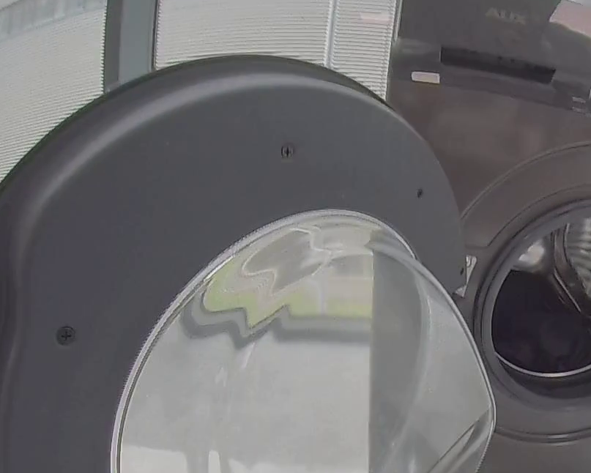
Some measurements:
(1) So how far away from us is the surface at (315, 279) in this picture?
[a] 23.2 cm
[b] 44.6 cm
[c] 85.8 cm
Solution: a
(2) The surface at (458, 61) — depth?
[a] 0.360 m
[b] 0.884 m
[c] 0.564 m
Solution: a
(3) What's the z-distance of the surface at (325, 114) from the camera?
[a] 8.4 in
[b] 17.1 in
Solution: a
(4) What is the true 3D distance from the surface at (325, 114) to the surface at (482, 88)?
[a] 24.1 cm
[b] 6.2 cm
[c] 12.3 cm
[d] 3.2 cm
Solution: a
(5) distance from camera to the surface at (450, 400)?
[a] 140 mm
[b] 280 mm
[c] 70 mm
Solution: b
